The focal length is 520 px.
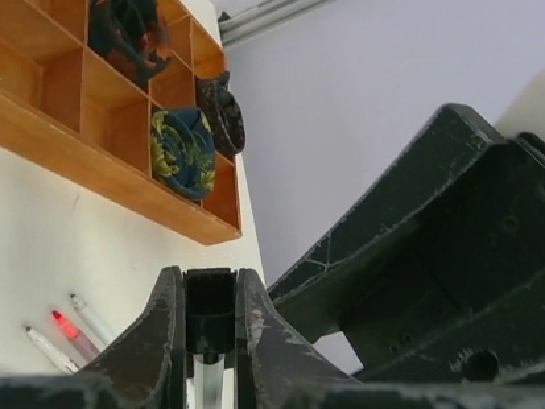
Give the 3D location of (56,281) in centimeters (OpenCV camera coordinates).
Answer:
(-15.8, 5.7, 36.2)

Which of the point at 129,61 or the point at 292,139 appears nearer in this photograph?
the point at 129,61

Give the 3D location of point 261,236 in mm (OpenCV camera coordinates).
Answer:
(-18, 51, 814)

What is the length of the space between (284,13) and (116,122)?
0.479 meters

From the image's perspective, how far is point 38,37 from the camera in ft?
1.182

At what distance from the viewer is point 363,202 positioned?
168 millimetres

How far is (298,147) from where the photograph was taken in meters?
0.816

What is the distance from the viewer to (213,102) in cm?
54.0

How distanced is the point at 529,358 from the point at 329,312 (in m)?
0.067

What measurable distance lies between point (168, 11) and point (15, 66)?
250mm

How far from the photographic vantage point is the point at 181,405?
0.076 meters

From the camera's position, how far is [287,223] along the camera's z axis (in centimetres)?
80.3

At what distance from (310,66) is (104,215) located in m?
0.500

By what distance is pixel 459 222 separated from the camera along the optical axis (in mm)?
168

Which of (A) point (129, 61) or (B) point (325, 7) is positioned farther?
(B) point (325, 7)

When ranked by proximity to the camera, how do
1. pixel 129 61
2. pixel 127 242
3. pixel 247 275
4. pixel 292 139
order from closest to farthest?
pixel 247 275 → pixel 129 61 → pixel 127 242 → pixel 292 139

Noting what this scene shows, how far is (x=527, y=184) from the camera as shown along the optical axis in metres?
0.154

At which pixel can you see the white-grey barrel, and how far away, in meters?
(209, 389), 0.131 meters
